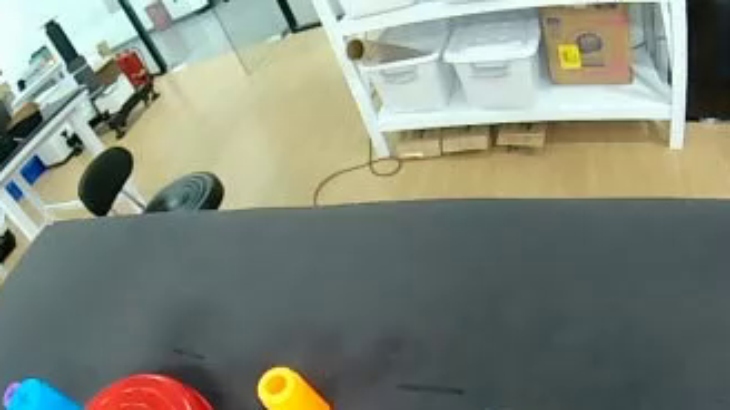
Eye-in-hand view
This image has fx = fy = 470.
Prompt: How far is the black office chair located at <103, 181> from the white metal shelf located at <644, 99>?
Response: 1771 millimeters

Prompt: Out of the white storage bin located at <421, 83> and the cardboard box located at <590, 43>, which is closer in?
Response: the cardboard box

